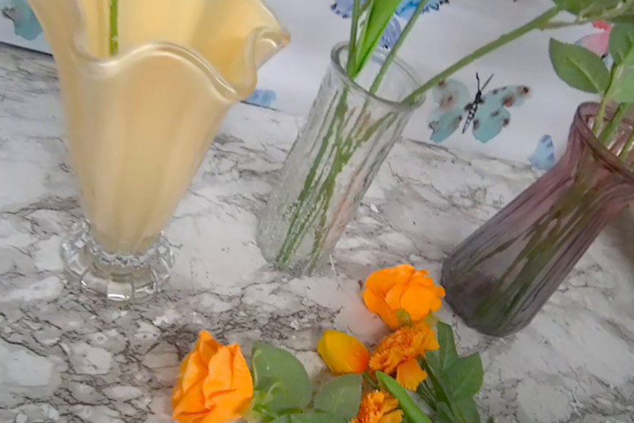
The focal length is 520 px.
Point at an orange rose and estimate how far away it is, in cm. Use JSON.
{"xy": [213, 387], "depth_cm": 35.3}
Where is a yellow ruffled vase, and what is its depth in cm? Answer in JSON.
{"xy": [146, 102], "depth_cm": 27.0}
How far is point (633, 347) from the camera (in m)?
0.60
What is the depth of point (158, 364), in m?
0.40
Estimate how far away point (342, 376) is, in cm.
40.5
